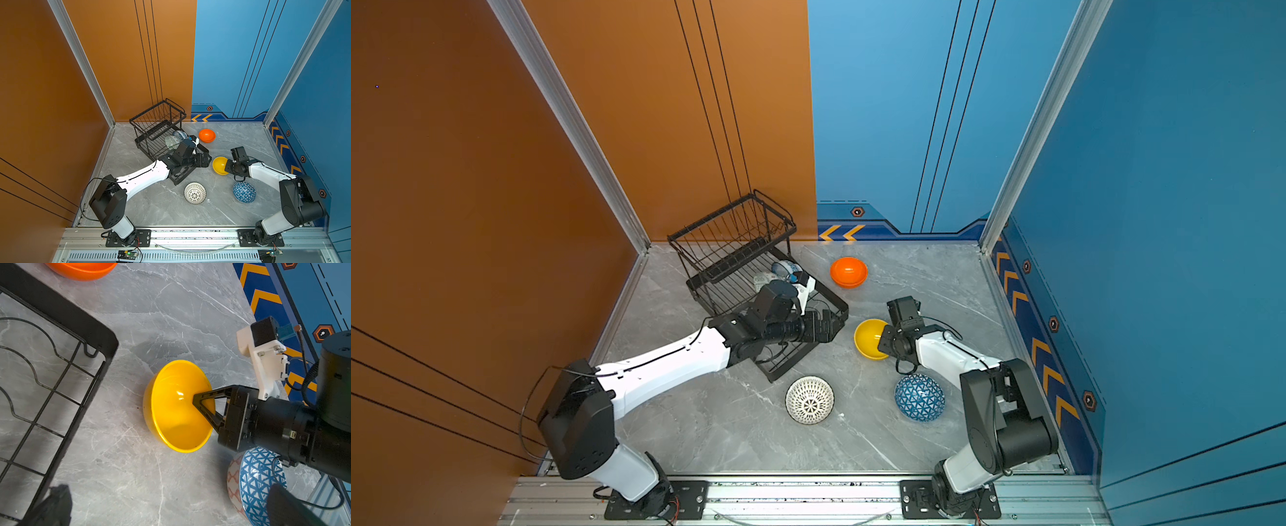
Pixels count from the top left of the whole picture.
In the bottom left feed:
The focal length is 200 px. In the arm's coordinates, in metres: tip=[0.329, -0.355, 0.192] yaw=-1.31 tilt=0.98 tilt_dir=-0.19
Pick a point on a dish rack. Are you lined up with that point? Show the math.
Dish rack: at (21, 283)
Spot straight below the gripper: (84, 479)
Offset right in the picture ≈ -0.096 m
Offset up in the picture ≈ 0.169 m
Picture right, in the arm's axes = (cos(yaw), sin(yaw)) = (cos(-1.31), sin(-1.31)) = (0.258, -0.966)
Picture up, in the arm's axes = (-sin(yaw), cos(yaw)) = (0.966, 0.258)
Move = offset right × picture right + offset up × picture up = -0.096 × (0.258, -0.966) + 0.169 × (0.966, 0.258) = (0.138, 0.136) m
Target = tip + move = (0.329, -0.355) + (0.138, 0.136) = (0.467, -0.219) m
Distance to move = √(0.138² + 0.136²) = 0.194 m
Lined up (within 0.02 m)? 0.194 ≥ 0.02, so no
